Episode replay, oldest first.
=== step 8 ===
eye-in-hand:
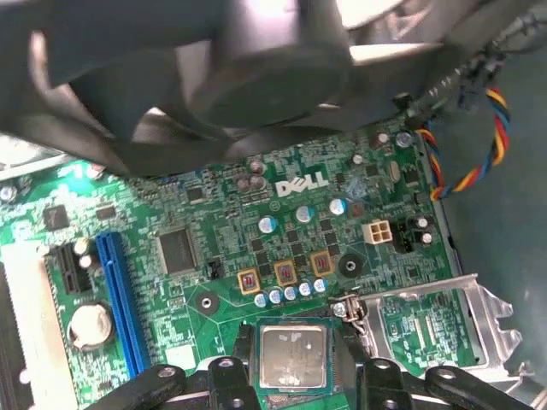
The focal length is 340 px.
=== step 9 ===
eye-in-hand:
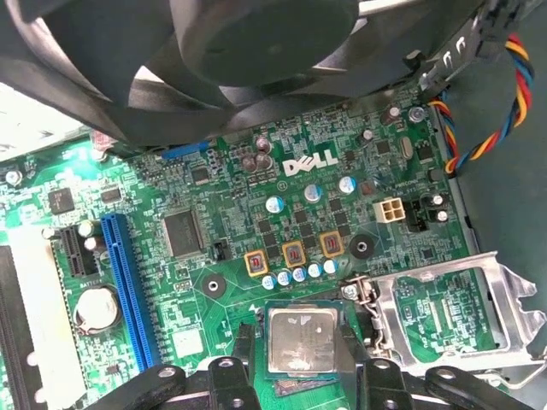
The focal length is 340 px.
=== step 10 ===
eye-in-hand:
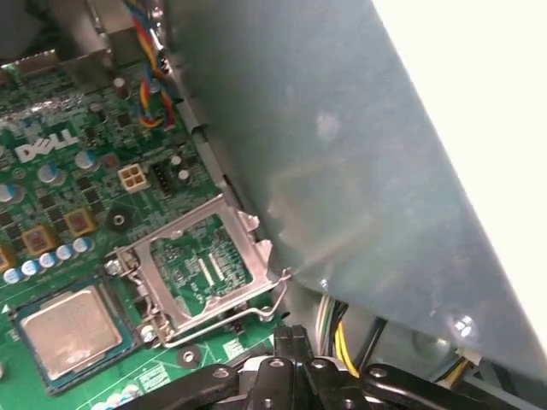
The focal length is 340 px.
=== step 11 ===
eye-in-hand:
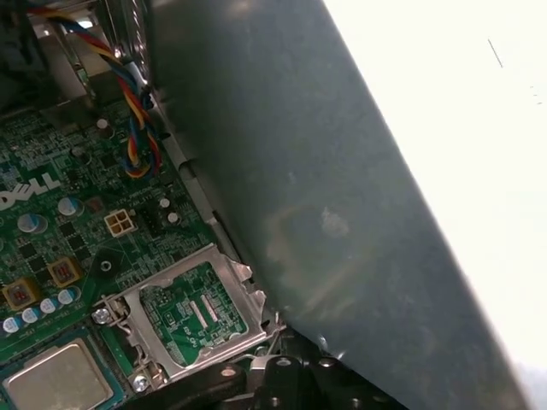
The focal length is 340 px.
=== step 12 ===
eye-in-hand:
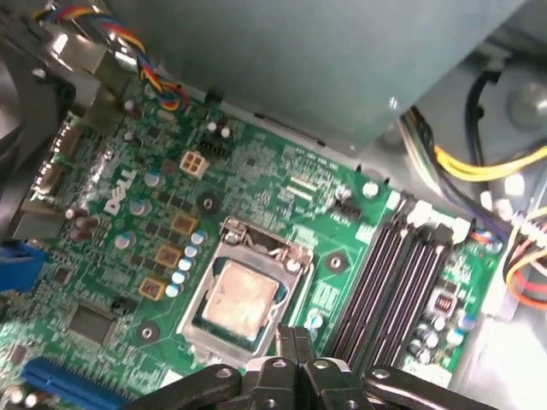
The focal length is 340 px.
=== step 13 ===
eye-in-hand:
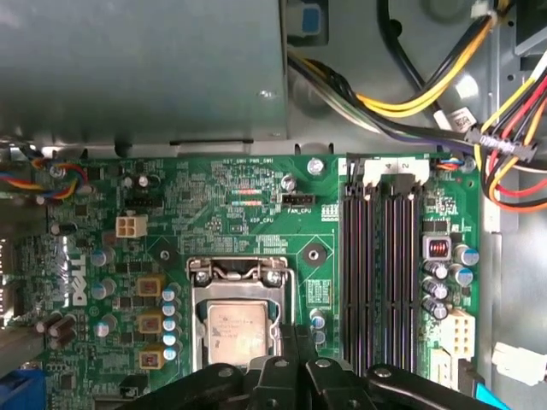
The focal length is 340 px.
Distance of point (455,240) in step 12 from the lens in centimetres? It's about 16.4 centimetres away.
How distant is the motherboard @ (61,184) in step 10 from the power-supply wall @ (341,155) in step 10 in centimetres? It comes to 14.5 centimetres.
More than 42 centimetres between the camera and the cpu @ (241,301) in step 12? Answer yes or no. no
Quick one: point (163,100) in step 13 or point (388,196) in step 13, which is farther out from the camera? Point (388,196) in step 13 is more distant.
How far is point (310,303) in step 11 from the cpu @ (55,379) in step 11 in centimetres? Close to 11.6 centimetres.
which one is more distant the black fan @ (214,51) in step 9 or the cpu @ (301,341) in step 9 The farther one is the cpu.
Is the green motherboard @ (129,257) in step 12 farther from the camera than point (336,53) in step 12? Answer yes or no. yes
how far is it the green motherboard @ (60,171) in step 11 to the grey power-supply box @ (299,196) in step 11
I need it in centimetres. Around 13.3 centimetres, point to point.
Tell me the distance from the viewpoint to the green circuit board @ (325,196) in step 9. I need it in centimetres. 16.5 centimetres or so.
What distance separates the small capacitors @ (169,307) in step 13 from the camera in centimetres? I'd say 16.4 centimetres.
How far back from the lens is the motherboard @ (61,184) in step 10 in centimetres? Close to 15.7 centimetres.
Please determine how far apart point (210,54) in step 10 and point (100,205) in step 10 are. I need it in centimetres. Estimated: 9.2 centimetres.
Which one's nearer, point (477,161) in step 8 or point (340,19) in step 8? Point (340,19) in step 8.
